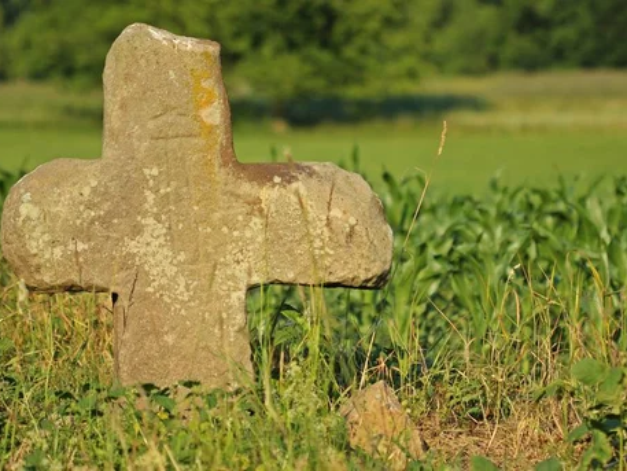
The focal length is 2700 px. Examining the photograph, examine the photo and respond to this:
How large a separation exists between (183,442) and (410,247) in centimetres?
788

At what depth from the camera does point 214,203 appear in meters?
9.13

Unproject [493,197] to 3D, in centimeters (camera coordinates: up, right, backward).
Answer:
(29, 135, -2026)

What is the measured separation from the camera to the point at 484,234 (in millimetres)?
16814

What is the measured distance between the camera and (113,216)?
9.11m

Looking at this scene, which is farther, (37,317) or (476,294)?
(476,294)

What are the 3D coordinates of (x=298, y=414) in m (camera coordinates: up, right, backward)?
(-0.54, -0.05, -8.17)

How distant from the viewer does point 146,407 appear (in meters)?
8.91

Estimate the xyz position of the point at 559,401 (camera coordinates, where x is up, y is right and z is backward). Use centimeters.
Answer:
(-60, 88, -971)

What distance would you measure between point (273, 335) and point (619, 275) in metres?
6.52

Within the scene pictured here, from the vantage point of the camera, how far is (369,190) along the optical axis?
29.7ft

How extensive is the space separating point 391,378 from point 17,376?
4.74ft

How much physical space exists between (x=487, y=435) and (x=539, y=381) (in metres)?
0.53

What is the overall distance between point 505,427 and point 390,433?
0.98 meters

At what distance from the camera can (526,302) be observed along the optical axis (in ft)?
45.2

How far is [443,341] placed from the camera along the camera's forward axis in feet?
37.8

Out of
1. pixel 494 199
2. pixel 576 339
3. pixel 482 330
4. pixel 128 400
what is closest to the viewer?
pixel 128 400

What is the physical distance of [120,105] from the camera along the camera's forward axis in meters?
9.07

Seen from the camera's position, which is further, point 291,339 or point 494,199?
point 494,199

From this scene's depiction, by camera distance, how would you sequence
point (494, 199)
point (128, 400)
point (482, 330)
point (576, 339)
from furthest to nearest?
point (494, 199) → point (482, 330) → point (576, 339) → point (128, 400)

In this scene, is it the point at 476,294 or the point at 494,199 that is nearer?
the point at 476,294

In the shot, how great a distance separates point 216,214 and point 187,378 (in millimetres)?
579

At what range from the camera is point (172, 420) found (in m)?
8.15
